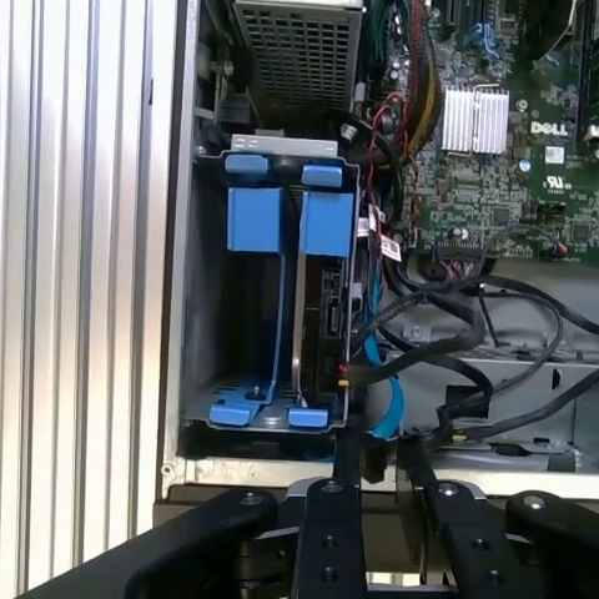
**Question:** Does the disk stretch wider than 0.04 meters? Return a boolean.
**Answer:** false

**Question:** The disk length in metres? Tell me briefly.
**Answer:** My estimate is 0.064 meters.

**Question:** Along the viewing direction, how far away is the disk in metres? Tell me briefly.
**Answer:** That's 0.214 meters.

